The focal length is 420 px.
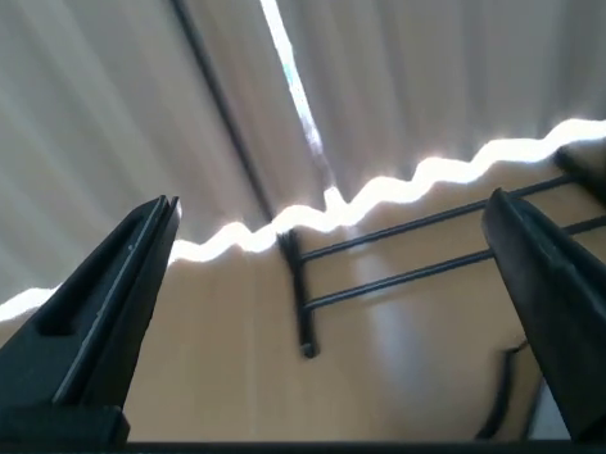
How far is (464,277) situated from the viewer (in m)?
0.950

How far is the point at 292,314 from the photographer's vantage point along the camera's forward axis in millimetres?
999

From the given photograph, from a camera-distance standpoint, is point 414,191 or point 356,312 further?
point 414,191

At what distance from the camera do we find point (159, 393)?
0.948m

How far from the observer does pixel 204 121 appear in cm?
100.2

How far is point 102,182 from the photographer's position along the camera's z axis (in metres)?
1.091

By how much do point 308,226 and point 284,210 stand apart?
0.085 meters

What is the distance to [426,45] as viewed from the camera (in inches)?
37.95

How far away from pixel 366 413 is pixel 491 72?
0.846 metres

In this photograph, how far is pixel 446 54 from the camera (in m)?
0.978

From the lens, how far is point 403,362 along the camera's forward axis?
85.4 cm

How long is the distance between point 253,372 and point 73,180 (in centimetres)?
68.0

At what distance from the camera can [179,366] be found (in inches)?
38.73

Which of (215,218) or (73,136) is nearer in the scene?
(73,136)

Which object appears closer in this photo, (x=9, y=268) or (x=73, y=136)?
(x=73, y=136)

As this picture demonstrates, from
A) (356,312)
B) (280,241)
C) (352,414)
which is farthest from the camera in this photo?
(280,241)

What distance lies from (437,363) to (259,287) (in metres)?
0.469

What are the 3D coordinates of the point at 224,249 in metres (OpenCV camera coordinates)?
(-0.231, 0.067, 1.226)

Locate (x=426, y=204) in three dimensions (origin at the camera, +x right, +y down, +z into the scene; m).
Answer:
(0.337, -0.060, 1.135)

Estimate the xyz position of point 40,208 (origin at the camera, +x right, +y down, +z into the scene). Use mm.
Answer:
(-721, -51, 1134)

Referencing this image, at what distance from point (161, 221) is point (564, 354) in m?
0.176

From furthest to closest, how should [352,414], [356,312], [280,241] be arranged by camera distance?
[280,241] > [356,312] > [352,414]

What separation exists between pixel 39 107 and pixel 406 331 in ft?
3.201
